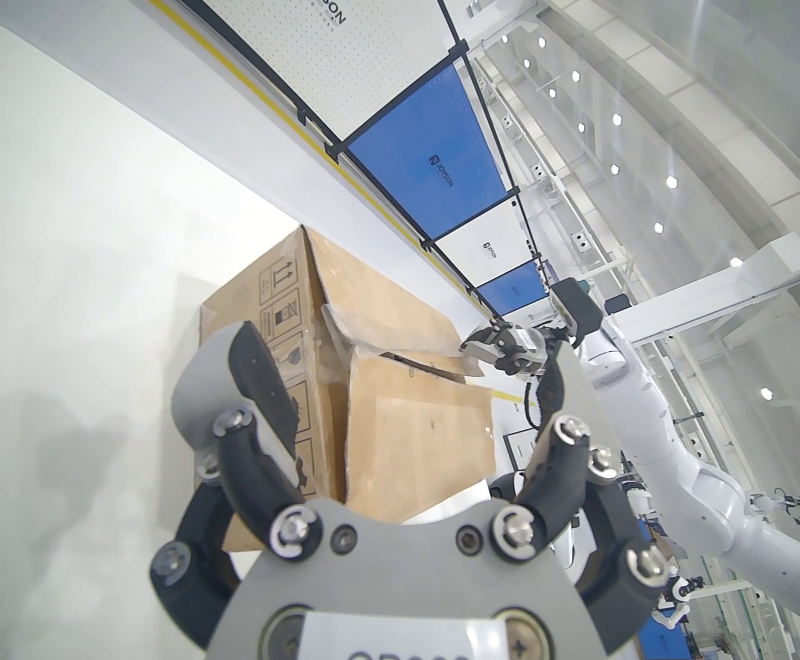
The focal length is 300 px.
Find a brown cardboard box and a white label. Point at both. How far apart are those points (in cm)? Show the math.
Brown cardboard box: pixel (392, 432), depth: about 22.8 cm
White label: pixel (329, 635), depth: about 4.7 cm
Offset in the image plane: about 2.7 cm
Depth offset = 22.8 - 4.7 = 18.1 cm
Straight-line distance = sqrt(offset in the image plane^2 + depth offset^2) = sqrt(2.7^2 + 18.1^2) = 18.3 cm
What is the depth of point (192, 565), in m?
0.063
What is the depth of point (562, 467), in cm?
7.1
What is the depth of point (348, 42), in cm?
167.2
